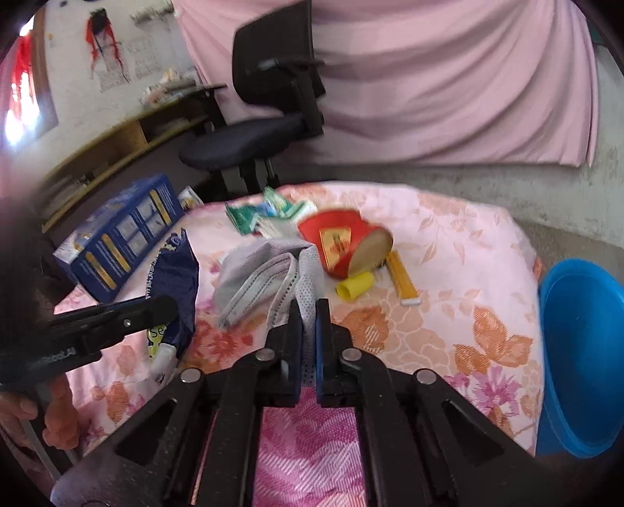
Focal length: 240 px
Question: depth check: the spot at column 309, row 107 vs the spot at column 455, row 316, which is farther
Tell me briefly.
Answer: The spot at column 309, row 107, by depth.

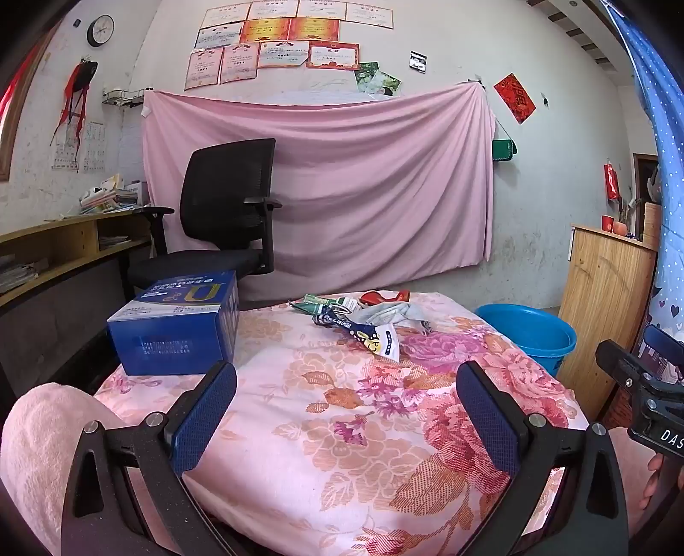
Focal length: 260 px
Question: depth check: the spot at column 276, row 105 vs the spot at column 399, row 195, which is farther
Tell me briefly.
Answer: The spot at column 399, row 195, by depth.

